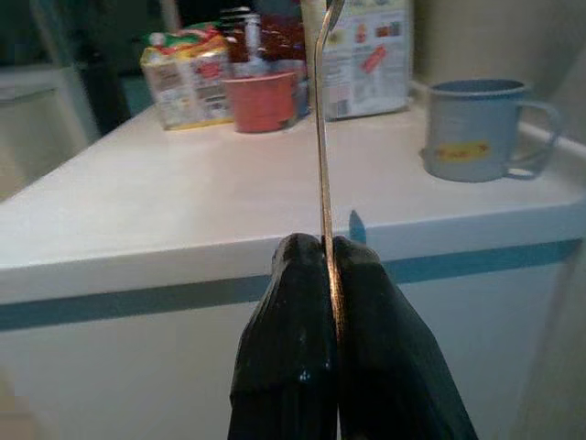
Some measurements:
Question: Which is the more distant of pixel (374, 159) and pixel (438, 275)? Use a full sentence.
Answer: Between pixel (374, 159) and pixel (438, 275), the more distant from the lens is pixel (374, 159).

Question: Tell me how much more distant pixel (335, 91) is than pixel (102, 391). [inches] Use a full sentence.
Answer: Behind pixel (102, 391), at a greater camera distance, sits pixel (335, 91), by 6.6 inches.

Question: Can you measure pixel (438, 275) to pixel (102, 391) (inches)? Tell me briefly.
Answer: The distance of pixel (438, 275) from pixel (102, 391) is about 14.2 inches.

Question: Distance of pixel (257, 202) from the lens (inches)? Tell me briefly.
Answer: The depth at pixel (257, 202) is 13.6 inches.

Question: the depth at pixel (74, 341) (inches)? Tell me briefly.
Answer: Judging by eye, pixel (74, 341) is 13.7 inches from the camera.

Question: How far are pixel (365, 188) and pixel (335, 91) from each other (inches)? Use a full sentence.
Answer: A string stretched from pixel (365, 188) to pixel (335, 91) would measure 10.4 inches.

Question: Work out how far pixel (365, 188) is from the camera's viewpoint. [inches] Tell me briefly.
Answer: From the lens, pixel (365, 188) is about 13.7 inches away.

